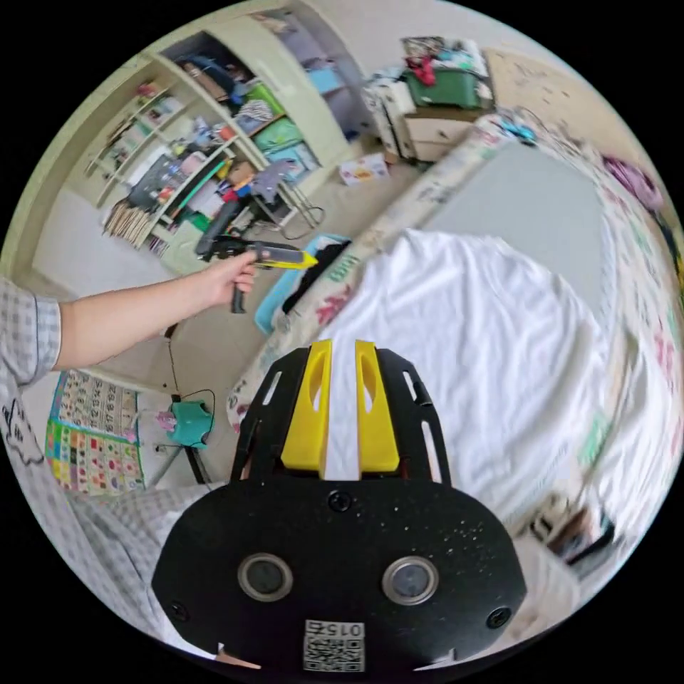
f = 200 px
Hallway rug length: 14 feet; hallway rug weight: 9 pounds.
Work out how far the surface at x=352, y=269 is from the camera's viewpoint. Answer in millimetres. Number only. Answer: 414
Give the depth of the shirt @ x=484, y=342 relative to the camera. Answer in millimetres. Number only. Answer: 246
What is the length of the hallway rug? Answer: 14 feet
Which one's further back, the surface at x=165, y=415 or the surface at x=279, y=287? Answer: surface at x=165, y=415
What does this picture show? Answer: A fisheye view of a cluttered bedroom shows a black and yellow gripper in front of a bed with white fabric on it, while a person's hand holds a similar yellow-tipped tool.
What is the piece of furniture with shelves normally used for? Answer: It is used for storing and displaying books and other belongings.
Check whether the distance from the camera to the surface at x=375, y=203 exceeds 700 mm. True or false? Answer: true
